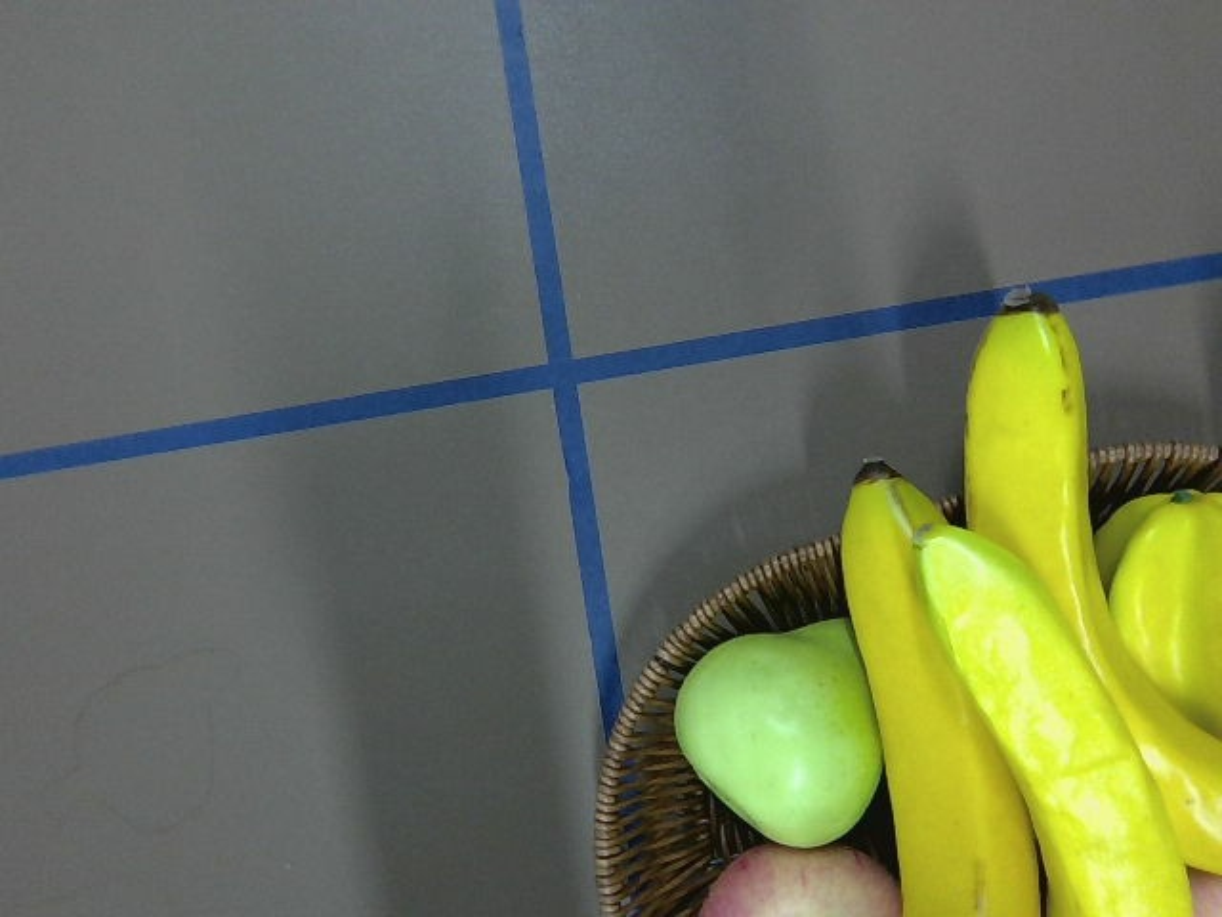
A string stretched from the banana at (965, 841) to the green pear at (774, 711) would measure 6.5 centimeters.
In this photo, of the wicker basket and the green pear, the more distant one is the wicker basket.
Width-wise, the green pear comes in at 6.2 centimeters.
